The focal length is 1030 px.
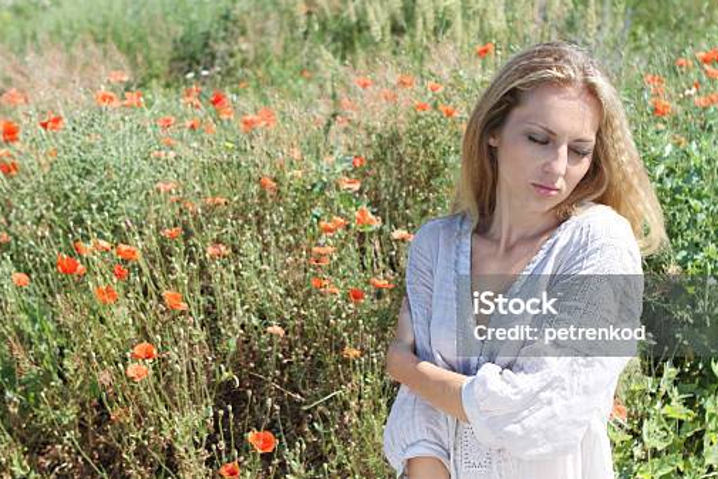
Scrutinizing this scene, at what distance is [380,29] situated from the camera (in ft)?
16.9

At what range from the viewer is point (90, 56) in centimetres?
585

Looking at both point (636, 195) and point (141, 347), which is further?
point (141, 347)

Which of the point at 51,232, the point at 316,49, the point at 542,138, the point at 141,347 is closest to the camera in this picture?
the point at 542,138

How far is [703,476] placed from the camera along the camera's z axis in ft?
8.10

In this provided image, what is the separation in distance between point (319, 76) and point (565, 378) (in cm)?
369

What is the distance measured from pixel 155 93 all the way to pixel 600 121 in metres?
3.31

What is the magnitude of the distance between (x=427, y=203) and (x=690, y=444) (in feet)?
3.64

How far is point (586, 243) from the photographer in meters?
1.85

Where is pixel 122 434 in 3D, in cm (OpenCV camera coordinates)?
(-62, 51, 273)

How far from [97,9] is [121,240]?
14.9ft

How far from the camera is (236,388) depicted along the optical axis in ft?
9.53

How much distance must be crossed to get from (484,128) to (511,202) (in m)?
0.16

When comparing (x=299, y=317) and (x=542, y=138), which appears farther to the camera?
(x=299, y=317)

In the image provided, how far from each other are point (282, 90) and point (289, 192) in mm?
1875

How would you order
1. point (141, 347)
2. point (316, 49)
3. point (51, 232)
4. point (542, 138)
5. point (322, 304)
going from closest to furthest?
1. point (542, 138)
2. point (141, 347)
3. point (322, 304)
4. point (51, 232)
5. point (316, 49)

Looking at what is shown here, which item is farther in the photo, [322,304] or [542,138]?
[322,304]

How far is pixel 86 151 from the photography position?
3.45 m

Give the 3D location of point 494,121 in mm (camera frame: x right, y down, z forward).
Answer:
(265, -231, 2005)

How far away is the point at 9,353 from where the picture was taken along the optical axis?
290 centimetres

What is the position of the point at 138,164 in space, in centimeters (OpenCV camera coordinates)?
(-72, -25, 336)

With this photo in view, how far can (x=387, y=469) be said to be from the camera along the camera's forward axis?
8.23ft

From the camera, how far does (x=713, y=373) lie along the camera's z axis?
2.73 meters
